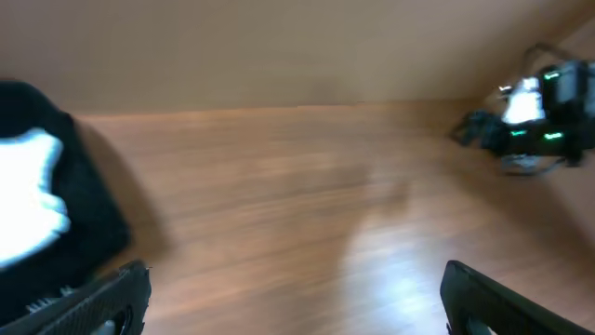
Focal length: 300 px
how far from the black garment at column 98, row 216 are the gripper tips right now
(Unit: m) Just the number.
Answer:
0.350
If you want to line up with the pale garment at column 27, row 207, is it a left or a right move?
Answer:
left
How much further along its pointing direction must the tool tip go to reach the level of the pale garment at column 27, row 207? (Unit: m) Just the number.
Answer:
0.195
